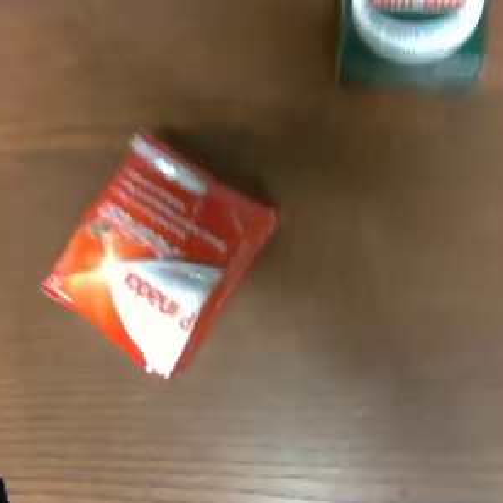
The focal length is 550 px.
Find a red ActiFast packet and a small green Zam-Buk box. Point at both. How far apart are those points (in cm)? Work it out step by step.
Red ActiFast packet: pixel (173, 234), depth ~ 22.9 cm
Small green Zam-Buk box: pixel (414, 41), depth ~ 23.0 cm
Difference across the image ~ 12.9 cm
Depth difference = 23.0 - 22.9 = 0.1 cm
Distance = sqrt(difference across the image**2 + depth difference**2) = sqrt(12.9**2 + 0.1**2) = 12.9 cm
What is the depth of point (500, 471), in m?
0.246
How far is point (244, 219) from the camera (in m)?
0.229
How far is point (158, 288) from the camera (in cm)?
23.0
